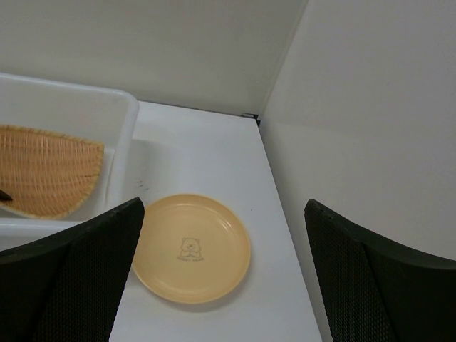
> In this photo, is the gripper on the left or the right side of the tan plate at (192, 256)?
right
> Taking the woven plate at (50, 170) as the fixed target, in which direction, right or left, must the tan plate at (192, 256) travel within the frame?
left
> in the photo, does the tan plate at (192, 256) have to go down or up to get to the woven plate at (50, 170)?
up
